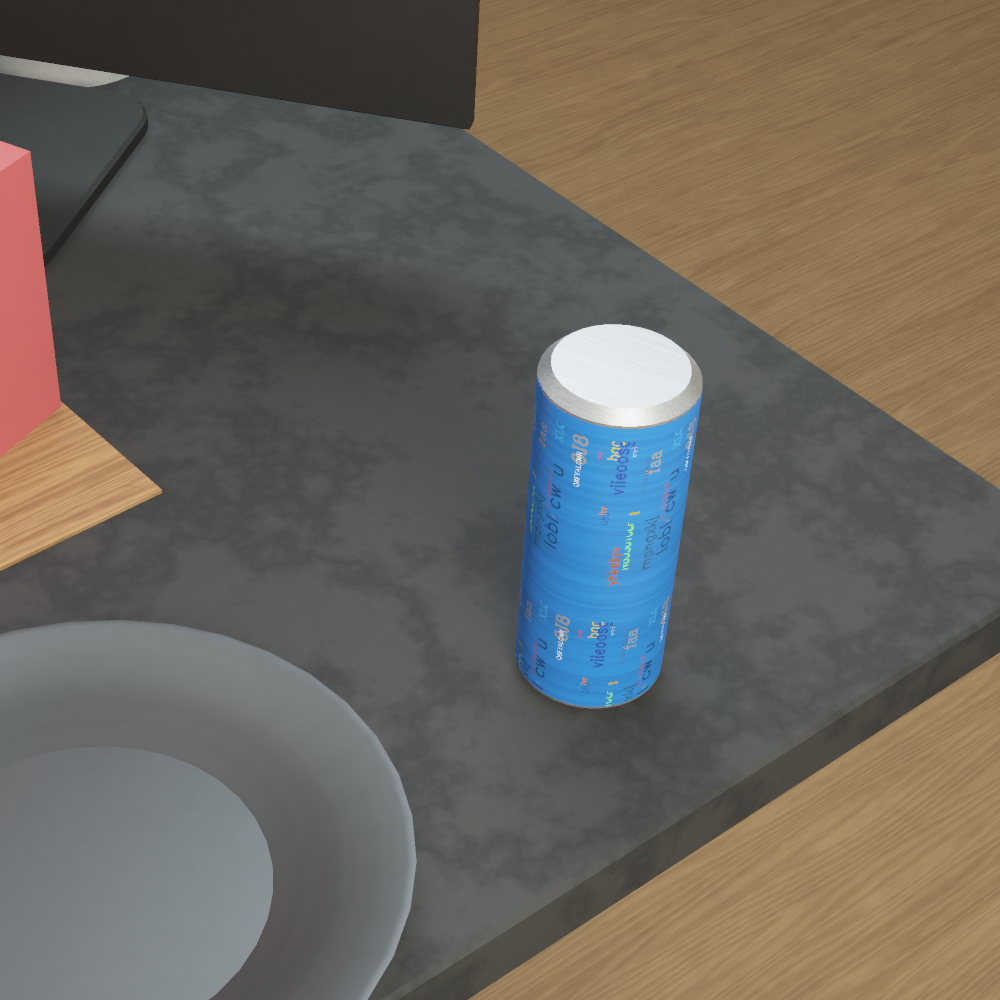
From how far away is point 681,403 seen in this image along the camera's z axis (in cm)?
60.4

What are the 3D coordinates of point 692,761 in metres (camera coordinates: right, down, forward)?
(0.067, 0.090, 0.667)

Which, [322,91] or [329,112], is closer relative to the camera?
[322,91]

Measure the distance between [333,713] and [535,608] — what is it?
0.078 meters

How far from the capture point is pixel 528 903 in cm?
61.7

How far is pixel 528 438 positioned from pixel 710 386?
0.089 metres

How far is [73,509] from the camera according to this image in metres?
0.749

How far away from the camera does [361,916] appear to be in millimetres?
591

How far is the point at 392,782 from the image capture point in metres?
0.626

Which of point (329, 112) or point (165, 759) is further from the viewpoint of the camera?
point (329, 112)

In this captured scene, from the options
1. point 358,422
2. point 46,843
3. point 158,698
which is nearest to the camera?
point 46,843

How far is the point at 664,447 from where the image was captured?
23.90 inches

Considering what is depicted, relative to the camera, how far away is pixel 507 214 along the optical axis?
36.66 inches

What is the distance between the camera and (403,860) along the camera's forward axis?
1.978 feet

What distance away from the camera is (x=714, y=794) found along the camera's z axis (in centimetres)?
65.8

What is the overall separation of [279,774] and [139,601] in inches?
4.28

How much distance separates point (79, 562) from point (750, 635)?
253 mm

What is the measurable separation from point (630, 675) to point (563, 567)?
0.056 meters

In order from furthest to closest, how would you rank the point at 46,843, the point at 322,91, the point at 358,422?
the point at 322,91
the point at 358,422
the point at 46,843

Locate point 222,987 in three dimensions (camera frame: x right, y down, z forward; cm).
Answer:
(-8.4, 14.7, 58.2)

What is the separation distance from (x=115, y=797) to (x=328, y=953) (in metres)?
0.100

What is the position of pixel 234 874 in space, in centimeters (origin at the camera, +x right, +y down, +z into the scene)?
(-8.5, 11.9, 61.5)
